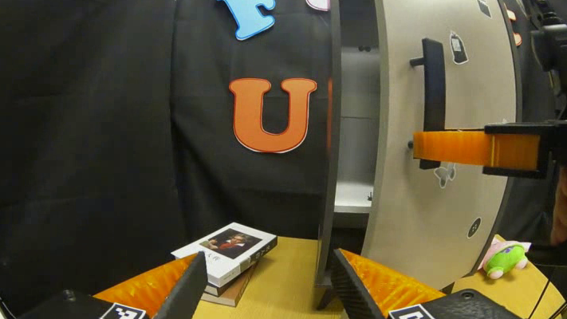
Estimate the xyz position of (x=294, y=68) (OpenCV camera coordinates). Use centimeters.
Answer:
(4.1, -36.2, 83.9)

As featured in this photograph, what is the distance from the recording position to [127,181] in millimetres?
779

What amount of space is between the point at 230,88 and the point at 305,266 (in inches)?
29.10

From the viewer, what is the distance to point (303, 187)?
893 mm

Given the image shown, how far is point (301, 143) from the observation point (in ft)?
2.854

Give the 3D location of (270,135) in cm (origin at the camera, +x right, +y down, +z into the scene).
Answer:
(-4.4, -9.3, 88.2)

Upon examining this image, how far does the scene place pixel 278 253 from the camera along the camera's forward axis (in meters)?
0.809

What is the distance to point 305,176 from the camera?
88.4cm

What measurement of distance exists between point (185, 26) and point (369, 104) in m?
0.801

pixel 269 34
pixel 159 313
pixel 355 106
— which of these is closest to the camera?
pixel 159 313

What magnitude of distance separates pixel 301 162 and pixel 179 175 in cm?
50.3

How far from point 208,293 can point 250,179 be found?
0.494 metres

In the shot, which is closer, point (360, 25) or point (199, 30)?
point (360, 25)

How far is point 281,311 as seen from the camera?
534 mm

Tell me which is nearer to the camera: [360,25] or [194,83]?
[360,25]

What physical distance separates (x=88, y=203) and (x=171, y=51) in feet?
2.391

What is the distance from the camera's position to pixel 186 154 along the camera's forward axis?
0.963 m

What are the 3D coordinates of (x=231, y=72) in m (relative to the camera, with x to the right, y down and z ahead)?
(-0.191, -0.364, 0.874)

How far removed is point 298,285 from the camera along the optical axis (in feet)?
2.093

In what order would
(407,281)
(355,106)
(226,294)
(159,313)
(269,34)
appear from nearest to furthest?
(159,313), (407,281), (226,294), (355,106), (269,34)

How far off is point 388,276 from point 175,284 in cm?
10.5

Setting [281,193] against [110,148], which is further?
[281,193]

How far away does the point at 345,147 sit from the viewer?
0.669m
